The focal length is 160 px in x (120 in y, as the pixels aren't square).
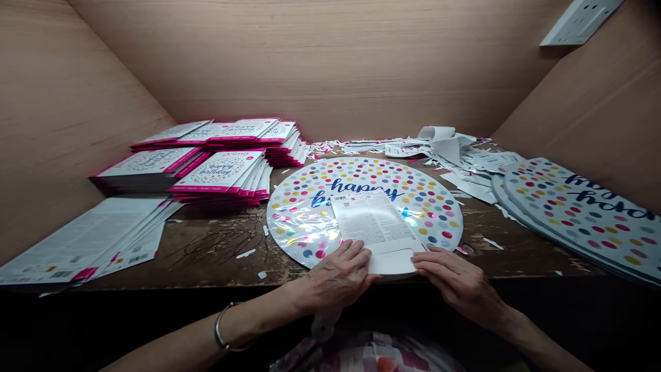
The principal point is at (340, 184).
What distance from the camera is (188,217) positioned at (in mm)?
359

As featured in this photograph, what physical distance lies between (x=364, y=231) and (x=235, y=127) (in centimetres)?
52.1

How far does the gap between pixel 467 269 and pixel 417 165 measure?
38.8 centimetres

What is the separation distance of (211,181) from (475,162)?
729mm

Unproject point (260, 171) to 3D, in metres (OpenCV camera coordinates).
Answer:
(-0.206, -0.046, 0.420)

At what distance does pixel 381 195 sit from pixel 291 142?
1.150 ft

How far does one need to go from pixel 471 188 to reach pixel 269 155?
1.840ft

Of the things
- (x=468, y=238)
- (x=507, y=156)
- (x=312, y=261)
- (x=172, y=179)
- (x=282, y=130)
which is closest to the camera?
(x=312, y=261)

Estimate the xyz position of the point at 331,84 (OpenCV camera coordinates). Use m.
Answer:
(-0.029, -0.398, 0.481)

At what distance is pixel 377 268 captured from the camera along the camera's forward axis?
10.25 inches

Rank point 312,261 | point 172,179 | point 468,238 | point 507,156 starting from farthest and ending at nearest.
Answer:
1. point 507,156
2. point 172,179
3. point 468,238
4. point 312,261

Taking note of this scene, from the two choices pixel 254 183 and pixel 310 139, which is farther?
pixel 310 139

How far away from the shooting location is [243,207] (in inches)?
14.93

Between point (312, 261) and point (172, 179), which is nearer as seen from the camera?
point (312, 261)

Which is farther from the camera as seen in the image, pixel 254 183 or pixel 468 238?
pixel 254 183

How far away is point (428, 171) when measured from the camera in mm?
486

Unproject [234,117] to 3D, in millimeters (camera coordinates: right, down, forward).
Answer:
(-383, -324, 585)

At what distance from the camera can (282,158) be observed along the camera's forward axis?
0.490 m

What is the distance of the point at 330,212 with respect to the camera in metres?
0.359

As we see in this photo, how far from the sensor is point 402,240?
30.3 centimetres

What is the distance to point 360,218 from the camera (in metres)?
0.336

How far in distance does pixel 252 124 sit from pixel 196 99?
0.265 metres

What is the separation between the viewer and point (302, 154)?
1.834 feet
